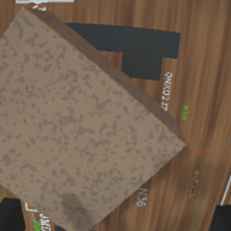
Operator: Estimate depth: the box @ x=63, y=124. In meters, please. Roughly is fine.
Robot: Maybe 0.14 m.
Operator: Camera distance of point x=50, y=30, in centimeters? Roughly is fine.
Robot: About 13 cm.
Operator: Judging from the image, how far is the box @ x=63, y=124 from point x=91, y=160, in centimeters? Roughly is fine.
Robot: About 3 cm, straight-line.
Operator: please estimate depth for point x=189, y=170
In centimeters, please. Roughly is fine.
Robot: Estimated at 20 cm.
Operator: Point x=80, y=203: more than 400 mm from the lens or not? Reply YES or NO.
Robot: NO
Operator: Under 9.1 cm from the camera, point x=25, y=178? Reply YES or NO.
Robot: NO
